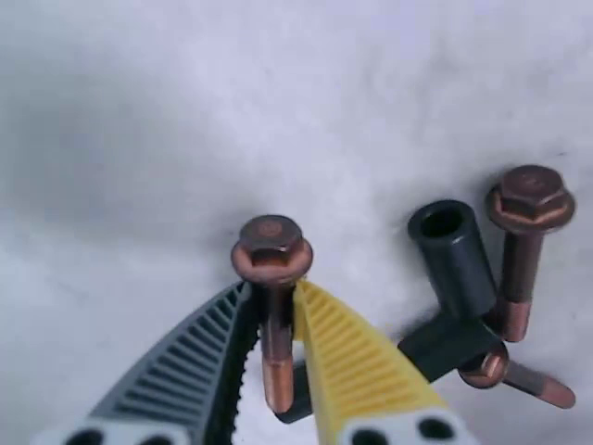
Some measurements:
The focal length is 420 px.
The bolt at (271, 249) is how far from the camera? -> Estimated at 10.6 cm.
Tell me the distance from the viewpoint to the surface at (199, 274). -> Around 13.7 cm.
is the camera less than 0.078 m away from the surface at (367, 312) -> no
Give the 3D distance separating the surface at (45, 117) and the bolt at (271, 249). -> 6.5 cm
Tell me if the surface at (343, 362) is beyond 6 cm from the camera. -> yes
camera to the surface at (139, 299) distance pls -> Around 14.4 cm.
